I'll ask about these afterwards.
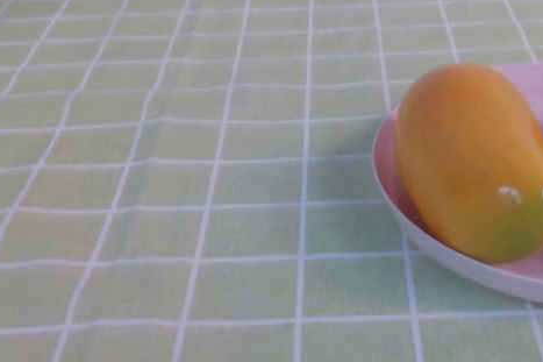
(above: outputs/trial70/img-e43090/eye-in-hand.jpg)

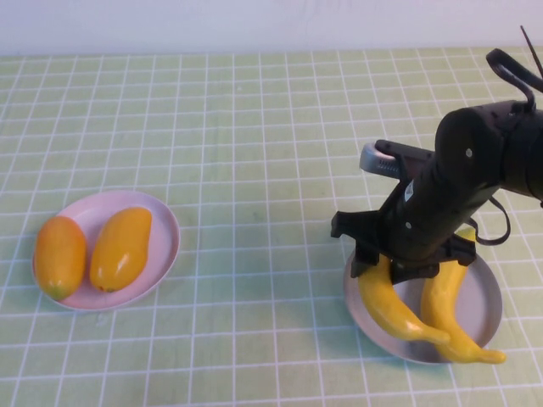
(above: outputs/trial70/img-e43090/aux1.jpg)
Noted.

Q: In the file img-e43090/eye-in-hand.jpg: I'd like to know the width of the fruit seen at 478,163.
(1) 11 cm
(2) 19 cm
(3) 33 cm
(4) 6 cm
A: 4
